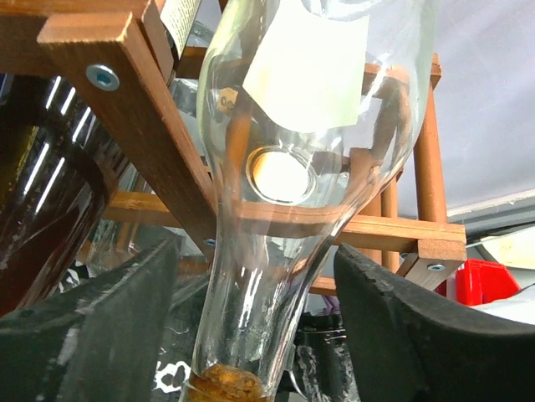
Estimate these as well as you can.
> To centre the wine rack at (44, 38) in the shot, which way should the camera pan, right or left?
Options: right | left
left
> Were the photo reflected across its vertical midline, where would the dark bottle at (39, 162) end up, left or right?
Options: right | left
right
